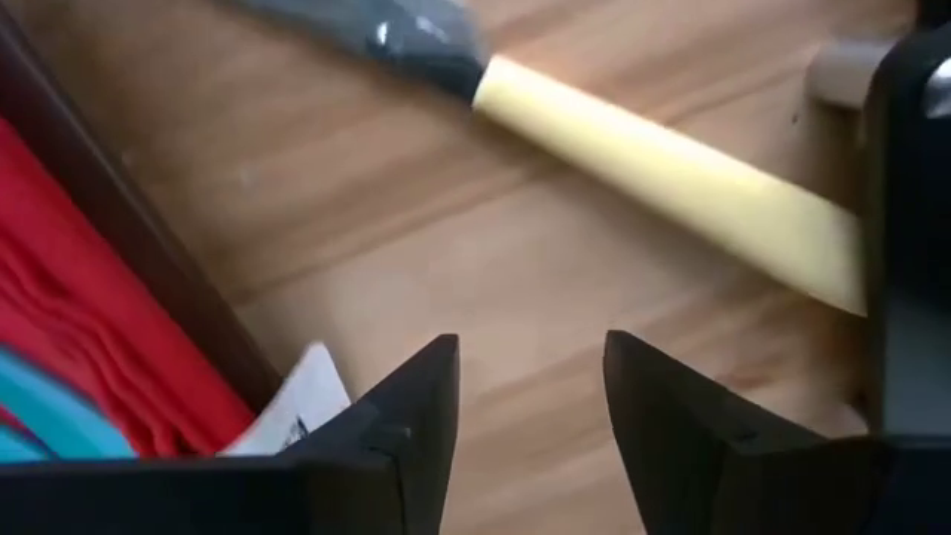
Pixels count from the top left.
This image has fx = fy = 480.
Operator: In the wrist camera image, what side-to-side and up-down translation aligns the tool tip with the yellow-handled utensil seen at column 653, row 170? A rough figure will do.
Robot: 2 cm to the right; 4 cm up
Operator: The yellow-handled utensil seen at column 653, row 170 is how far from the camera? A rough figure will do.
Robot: 9 cm
